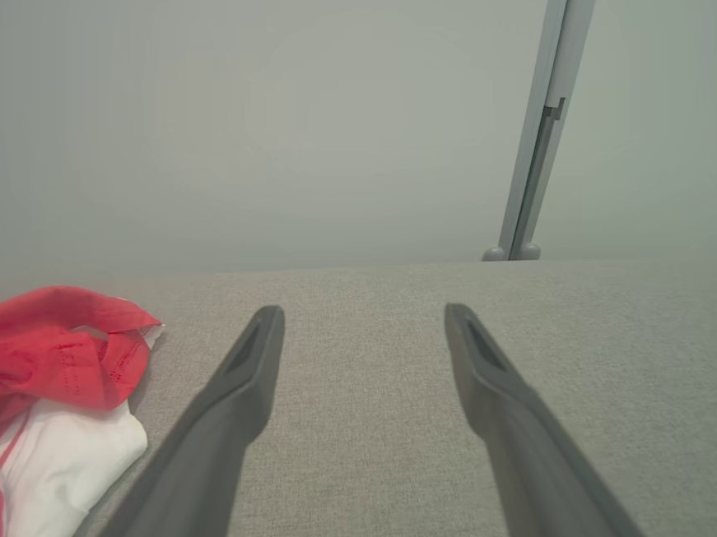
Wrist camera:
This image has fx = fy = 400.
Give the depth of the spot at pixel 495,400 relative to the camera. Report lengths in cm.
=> 7.3 cm
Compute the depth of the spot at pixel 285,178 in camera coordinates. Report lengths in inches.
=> 26.2 in
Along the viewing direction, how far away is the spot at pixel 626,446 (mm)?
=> 238 mm
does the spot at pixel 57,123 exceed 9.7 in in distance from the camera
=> yep
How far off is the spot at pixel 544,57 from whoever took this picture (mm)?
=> 615 mm
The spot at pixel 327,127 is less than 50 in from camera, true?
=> yep
